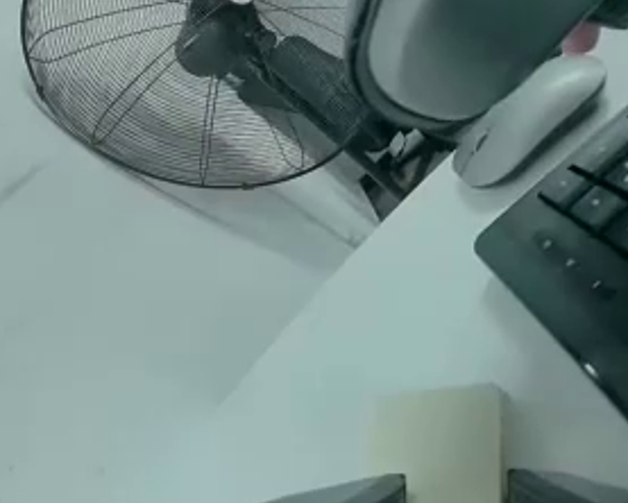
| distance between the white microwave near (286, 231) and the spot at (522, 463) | Not found |
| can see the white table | Yes |
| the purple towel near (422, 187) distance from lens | Not in frame |
